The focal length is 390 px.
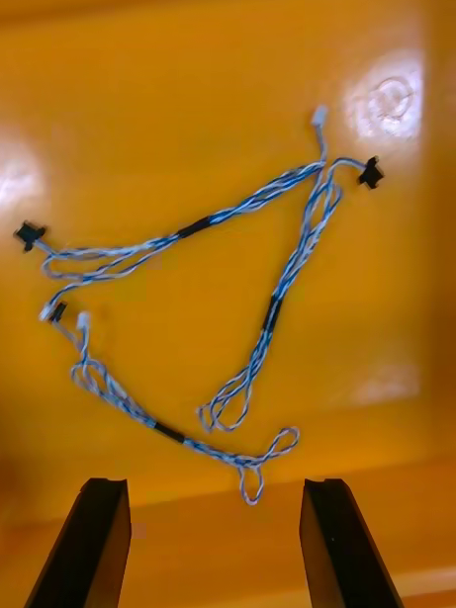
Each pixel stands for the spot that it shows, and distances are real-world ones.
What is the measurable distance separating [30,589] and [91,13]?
283mm

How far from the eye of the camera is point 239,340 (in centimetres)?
21.3

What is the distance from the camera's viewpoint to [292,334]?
0.215 meters

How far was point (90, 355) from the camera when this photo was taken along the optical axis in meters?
0.209

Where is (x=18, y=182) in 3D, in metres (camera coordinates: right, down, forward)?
(-0.100, -0.058, 0.182)

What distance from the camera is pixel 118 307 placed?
0.203 metres

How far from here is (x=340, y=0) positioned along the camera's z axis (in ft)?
0.562

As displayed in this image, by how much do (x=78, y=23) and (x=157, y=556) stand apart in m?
0.266

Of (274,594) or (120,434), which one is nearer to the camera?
(274,594)

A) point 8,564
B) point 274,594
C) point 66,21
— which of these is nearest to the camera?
point 66,21

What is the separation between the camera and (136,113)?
0.178 m

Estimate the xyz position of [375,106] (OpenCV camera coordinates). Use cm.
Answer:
(7.0, -9.4, 18.5)

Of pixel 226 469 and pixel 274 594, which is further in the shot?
pixel 226 469

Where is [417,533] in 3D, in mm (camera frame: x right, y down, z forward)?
(99, 120, 205)

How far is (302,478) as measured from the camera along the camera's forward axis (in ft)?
0.798

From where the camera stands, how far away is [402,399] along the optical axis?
0.233 m

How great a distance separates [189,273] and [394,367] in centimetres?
12.9

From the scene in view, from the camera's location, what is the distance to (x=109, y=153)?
0.181m

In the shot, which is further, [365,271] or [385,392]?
[385,392]

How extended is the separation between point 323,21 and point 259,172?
0.071m

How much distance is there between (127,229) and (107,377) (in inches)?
3.17

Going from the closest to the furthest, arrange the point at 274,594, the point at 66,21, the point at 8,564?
the point at 66,21
the point at 274,594
the point at 8,564
